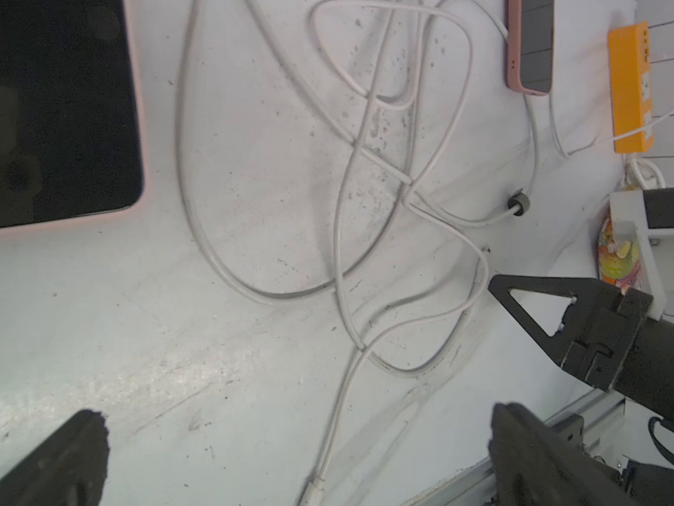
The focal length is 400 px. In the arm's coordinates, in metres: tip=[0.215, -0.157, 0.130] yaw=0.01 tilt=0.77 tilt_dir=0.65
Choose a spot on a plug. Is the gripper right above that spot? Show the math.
Plug: pixel (314, 492)
Spot straight below the gripper: (135, 305)
Error right in the picture ~ 0.109 m
Error up in the picture ~ -0.133 m
Picture right, in the arm's axes = (cos(yaw), sin(yaw)) = (cos(0.01), sin(0.01)) = (1.000, 0.010)
Picture up, in the arm's axes = (-sin(yaw), cos(yaw)) = (-0.010, 1.000)
Move = error right * picture right + error up * picture up = 0.109 * (1.000, 0.010) + (-0.133) * (-0.010, 1.000) = (0.110, -0.132) m
Goal = tip + move = (0.215, -0.157) + (0.110, -0.132) = (0.325, -0.289) m
Distance to move = sqrt(0.110**2 + (-0.132)**2) = 0.172 m
Lined up (within 0.02 m)? 0.172 >= 0.02, so no
